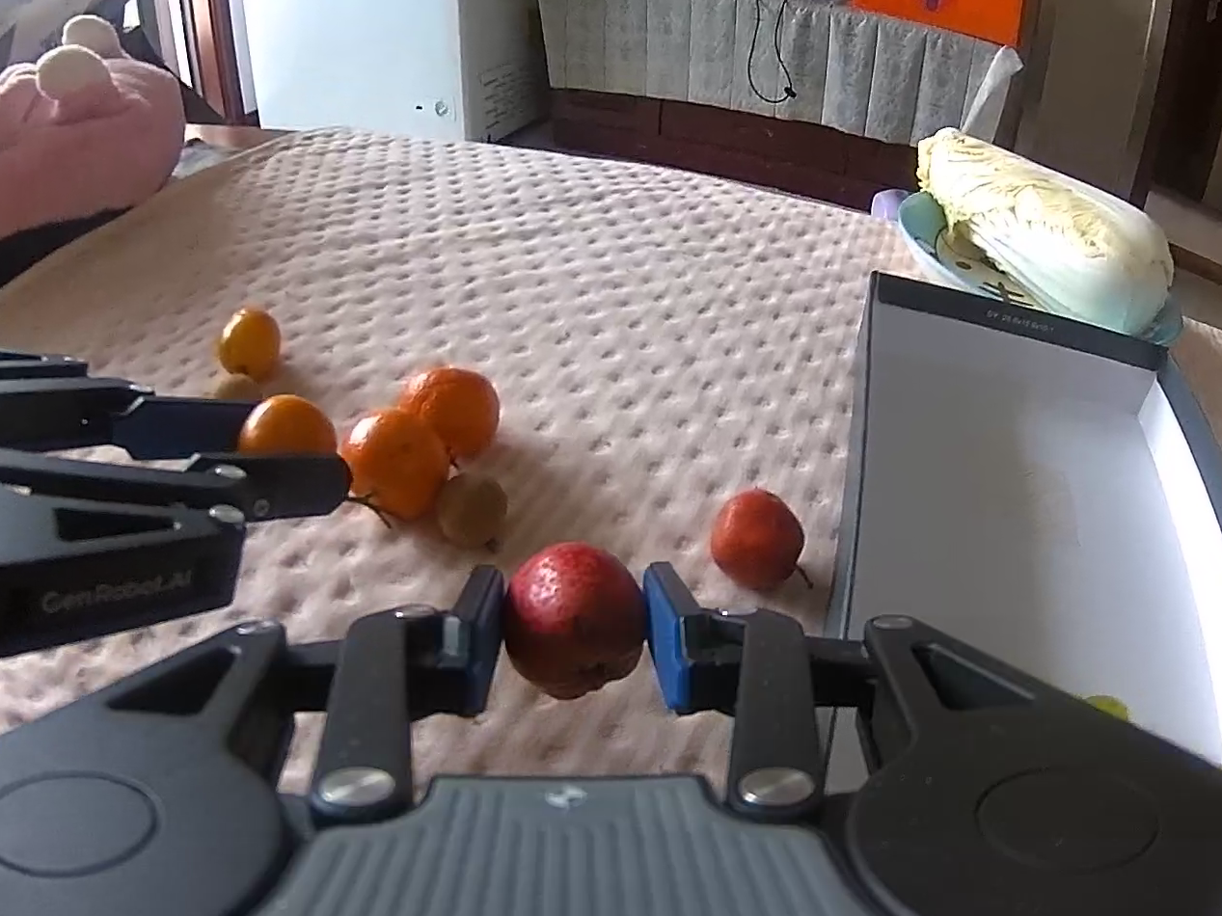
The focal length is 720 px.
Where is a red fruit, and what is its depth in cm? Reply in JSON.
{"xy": [574, 617], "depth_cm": 12.6}
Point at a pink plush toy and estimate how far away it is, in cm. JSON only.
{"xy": [37, 142], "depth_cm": 40.9}
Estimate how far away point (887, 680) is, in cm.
7.3
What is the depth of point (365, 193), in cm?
50.7
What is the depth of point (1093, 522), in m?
0.239
